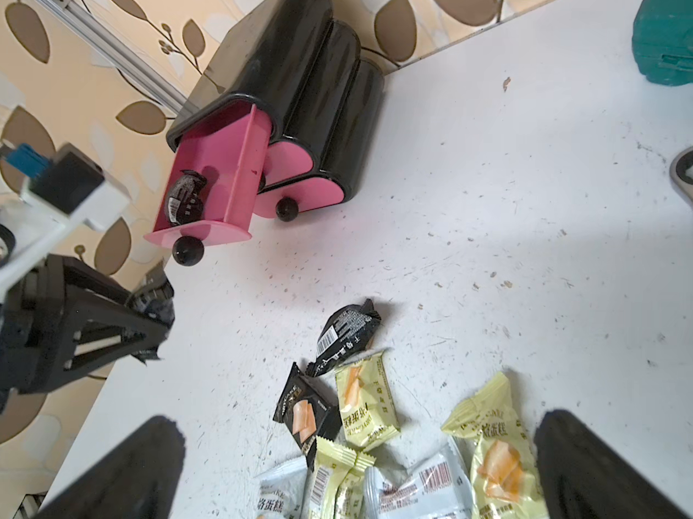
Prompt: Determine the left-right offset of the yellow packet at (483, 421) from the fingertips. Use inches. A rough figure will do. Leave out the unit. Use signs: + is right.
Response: 3

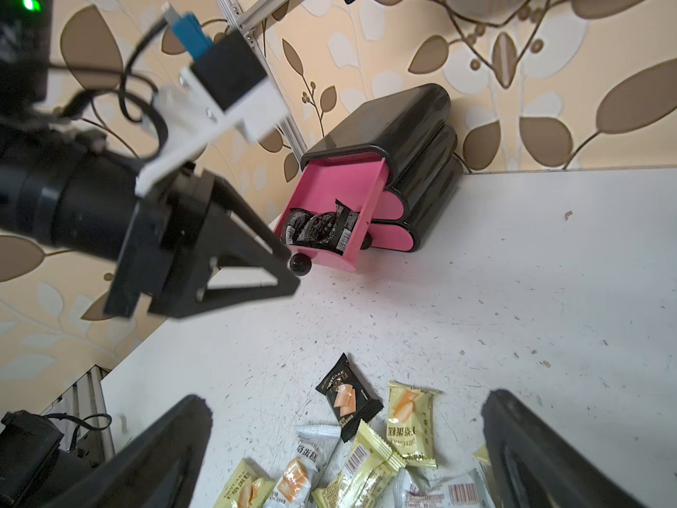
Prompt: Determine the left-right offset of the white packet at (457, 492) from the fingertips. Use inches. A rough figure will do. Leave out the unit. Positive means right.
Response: 4

